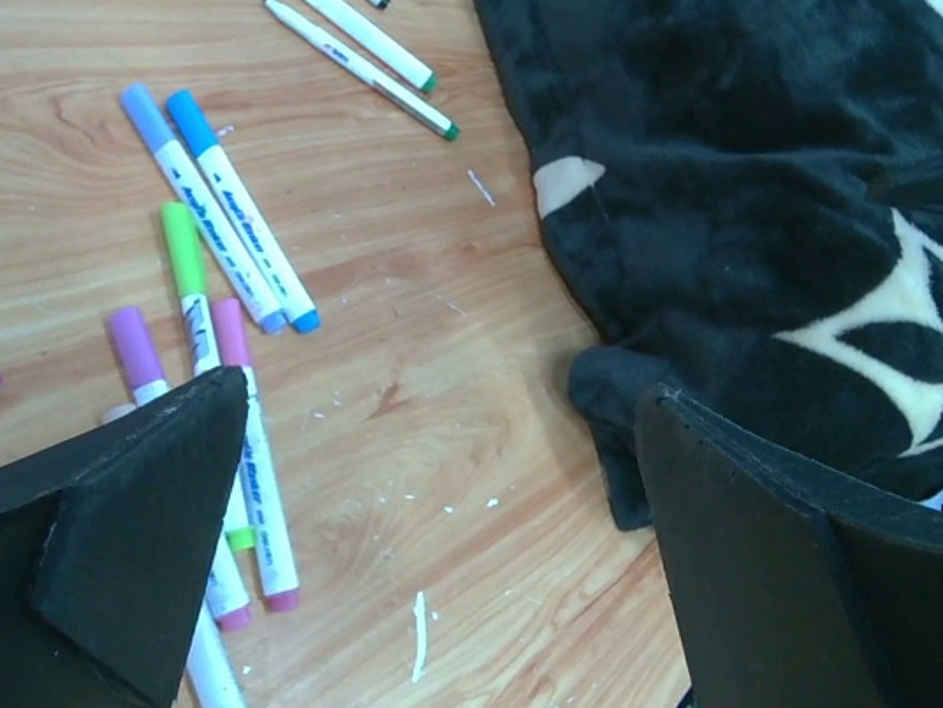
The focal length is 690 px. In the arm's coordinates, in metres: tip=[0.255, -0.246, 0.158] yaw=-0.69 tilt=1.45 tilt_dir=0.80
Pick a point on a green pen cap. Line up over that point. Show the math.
Green pen cap: pixel (182, 238)
Going straight down, the gripper lands at: (225, 527)
Offset right in the picture ~ -0.043 m
Offset up in the picture ~ 0.106 m
Picture right, in the arm's axes = (cos(yaw), sin(yaw)) = (cos(-0.69), sin(-0.69)) = (0.771, -0.637)
Picture up, in the arm's axes = (-sin(yaw), cos(yaw)) = (0.637, 0.771)
Move = offset right * picture right + offset up * picture up = -0.043 * (0.771, -0.637) + 0.106 * (0.637, 0.771) = (0.034, 0.109) m
Goal = tip + move = (0.255, -0.246) + (0.034, 0.109) = (0.289, -0.137) m
Length of the move = sqrt(0.034**2 + 0.109**2) = 0.114 m
Lined up to begin with (within 0.02 m)? 0.114 >= 0.02, so no
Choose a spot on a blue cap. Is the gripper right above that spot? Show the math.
Blue cap: pixel (190, 120)
Going straight down, the gripper lands at: (225, 527)
Offset right in the picture ~ -0.053 m
Offset up in the picture ~ 0.168 m
Picture right, in the arm's axes = (cos(yaw), sin(yaw)) = (cos(-0.69), sin(-0.69)) = (0.771, -0.637)
Picture up, in the arm's axes = (-sin(yaw), cos(yaw)) = (0.637, 0.771)
Move = offset right * picture right + offset up * picture up = -0.053 * (0.771, -0.637) + 0.168 * (0.637, 0.771) = (0.066, 0.163) m
Goal = tip + move = (0.255, -0.246) + (0.066, 0.163) = (0.321, -0.083) m
Length of the move = sqrt(0.066**2 + 0.163**2) = 0.176 m
Lined up (within 0.02 m)? 0.176 >= 0.02, so no
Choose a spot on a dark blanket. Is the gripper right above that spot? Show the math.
Dark blanket: pixel (715, 97)
Going straight down, the gripper lands at: (225, 527)
Offset right in the picture ~ 0.181 m
Offset up in the picture ~ 0.226 m
Picture right, in the arm's axes = (cos(yaw), sin(yaw)) = (cos(-0.69), sin(-0.69)) = (0.771, -0.637)
Picture up, in the arm's axes = (-sin(yaw), cos(yaw)) = (0.637, 0.771)
Move = offset right * picture right + offset up * picture up = 0.181 * (0.771, -0.637) + 0.226 * (0.637, 0.771) = (0.284, 0.059) m
Goal = tip + move = (0.255, -0.246) + (0.284, 0.059) = (0.539, -0.187) m
Length of the move = sqrt(0.284**2 + 0.059**2) = 0.290 m
Lined up (within 0.02 m)? 0.290 >= 0.02, so no
